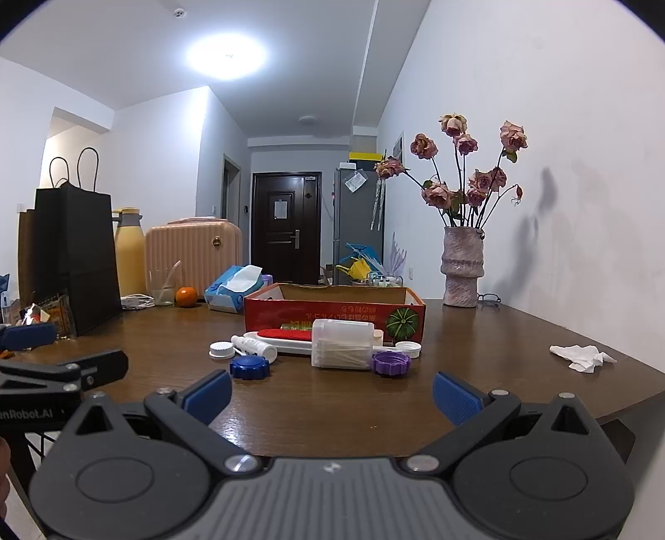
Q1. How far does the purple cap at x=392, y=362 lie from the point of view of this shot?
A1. 39.6 cm.

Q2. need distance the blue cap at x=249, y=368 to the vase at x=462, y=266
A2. 68.8 cm.

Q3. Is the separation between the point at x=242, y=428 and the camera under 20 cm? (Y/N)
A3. N.

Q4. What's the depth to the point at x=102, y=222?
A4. 60.3 cm.

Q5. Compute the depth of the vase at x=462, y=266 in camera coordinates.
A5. 83.5 cm.

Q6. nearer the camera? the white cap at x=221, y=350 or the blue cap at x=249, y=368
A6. The blue cap.

